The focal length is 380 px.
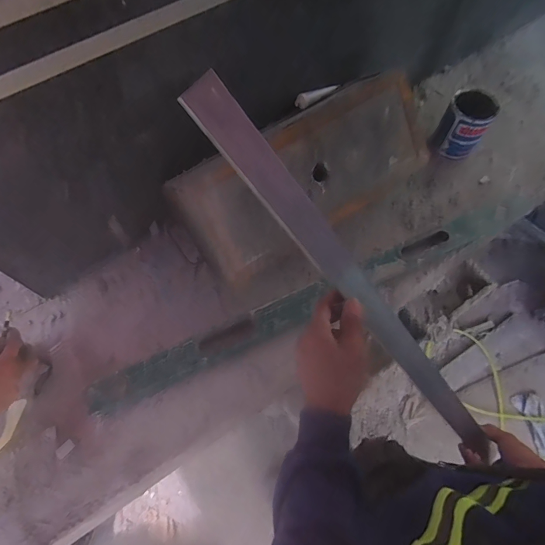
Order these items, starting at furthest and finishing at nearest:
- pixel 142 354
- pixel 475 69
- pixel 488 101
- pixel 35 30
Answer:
pixel 475 69 → pixel 488 101 → pixel 142 354 → pixel 35 30

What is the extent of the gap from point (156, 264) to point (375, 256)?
1.531 feet

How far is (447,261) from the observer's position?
80.5cm

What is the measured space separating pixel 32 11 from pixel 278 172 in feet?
1.060

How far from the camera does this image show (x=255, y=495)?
1.274m

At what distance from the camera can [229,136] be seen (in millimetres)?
348

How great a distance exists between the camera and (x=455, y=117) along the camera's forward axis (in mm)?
826

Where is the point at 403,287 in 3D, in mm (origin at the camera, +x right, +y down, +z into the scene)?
(276, 31, 797)

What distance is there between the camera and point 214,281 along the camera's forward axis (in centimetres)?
77.3

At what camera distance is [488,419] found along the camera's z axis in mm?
1347

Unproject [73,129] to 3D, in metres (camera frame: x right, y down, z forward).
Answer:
(-0.278, -0.199, 0.521)

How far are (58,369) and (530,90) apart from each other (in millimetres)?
1353

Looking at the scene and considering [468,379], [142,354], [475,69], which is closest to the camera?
[142,354]

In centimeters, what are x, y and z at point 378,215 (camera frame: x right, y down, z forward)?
(23.5, -12.7, 83.4)

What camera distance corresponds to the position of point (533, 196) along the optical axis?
900 mm

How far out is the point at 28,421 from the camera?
26.58 inches

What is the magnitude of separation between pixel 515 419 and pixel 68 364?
1.460 meters

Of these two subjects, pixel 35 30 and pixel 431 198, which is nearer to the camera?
pixel 35 30

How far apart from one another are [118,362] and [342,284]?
1.597 ft

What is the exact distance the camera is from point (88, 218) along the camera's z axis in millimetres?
668

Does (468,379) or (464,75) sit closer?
(464,75)

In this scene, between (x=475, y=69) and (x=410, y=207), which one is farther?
(x=475, y=69)

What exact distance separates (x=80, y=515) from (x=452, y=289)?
1.131m
